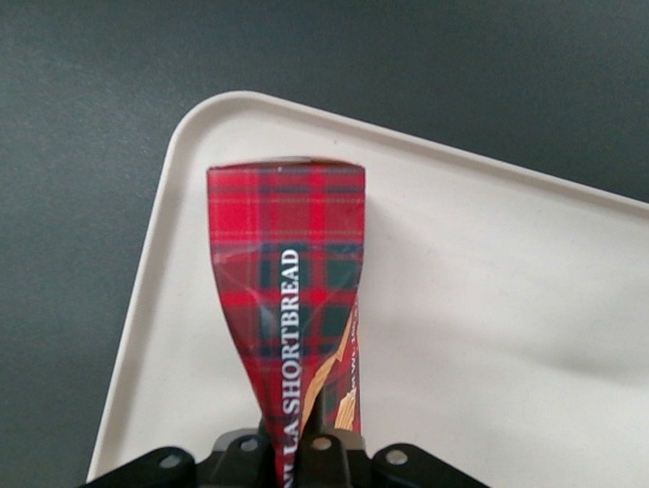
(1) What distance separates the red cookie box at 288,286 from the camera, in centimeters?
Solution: Estimated at 11.3 centimetres.
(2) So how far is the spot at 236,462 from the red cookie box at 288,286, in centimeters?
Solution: The distance is about 4.4 centimetres.
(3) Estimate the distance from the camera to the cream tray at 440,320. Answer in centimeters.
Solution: 22.9 centimetres from the camera.
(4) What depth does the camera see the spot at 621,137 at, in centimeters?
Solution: Somewhere near 23.7 centimetres.
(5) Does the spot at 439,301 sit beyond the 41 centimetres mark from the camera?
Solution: No
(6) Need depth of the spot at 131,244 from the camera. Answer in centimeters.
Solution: Its depth is about 21.6 centimetres.
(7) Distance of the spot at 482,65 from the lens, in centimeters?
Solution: About 23.1 centimetres.
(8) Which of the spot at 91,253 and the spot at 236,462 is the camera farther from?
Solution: It's the spot at 91,253.
